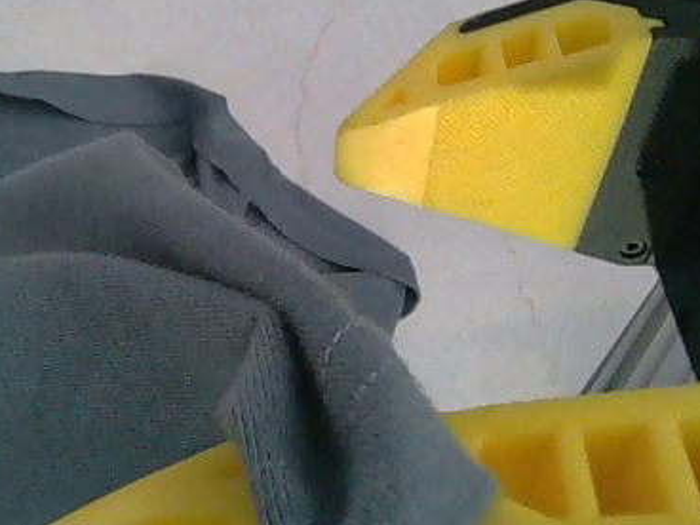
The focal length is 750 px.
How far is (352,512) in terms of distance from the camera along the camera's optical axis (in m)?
0.067

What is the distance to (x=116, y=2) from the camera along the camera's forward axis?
38.3 cm

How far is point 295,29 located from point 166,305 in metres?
0.392

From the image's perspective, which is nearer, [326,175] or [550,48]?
[550,48]

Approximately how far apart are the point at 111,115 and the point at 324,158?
13.7 cm

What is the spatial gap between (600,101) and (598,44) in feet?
0.038

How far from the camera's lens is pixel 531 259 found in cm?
55.1

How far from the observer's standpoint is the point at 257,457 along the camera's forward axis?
0.071 m

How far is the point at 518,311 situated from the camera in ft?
1.741

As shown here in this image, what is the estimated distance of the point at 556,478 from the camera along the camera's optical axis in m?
0.092

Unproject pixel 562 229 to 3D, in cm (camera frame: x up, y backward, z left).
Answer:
(0.8, -17.2, -4.7)

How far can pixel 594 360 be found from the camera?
0.571 meters

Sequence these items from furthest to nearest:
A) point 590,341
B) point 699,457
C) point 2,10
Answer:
1. point 590,341
2. point 2,10
3. point 699,457

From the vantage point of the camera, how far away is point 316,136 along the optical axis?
17.79 inches

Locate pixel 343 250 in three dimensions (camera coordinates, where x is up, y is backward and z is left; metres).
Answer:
(0.008, -0.433, 0.004)

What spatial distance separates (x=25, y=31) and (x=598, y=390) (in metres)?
0.447

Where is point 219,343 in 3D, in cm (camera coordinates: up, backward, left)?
(-1.0, -9.1, 1.6)

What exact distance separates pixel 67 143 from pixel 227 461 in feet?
0.979

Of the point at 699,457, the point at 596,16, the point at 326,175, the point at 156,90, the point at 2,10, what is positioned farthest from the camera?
the point at 326,175

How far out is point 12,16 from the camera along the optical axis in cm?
34.6

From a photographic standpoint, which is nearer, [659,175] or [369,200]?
[659,175]

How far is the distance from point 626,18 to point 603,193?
38mm

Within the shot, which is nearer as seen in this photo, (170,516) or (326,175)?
(170,516)
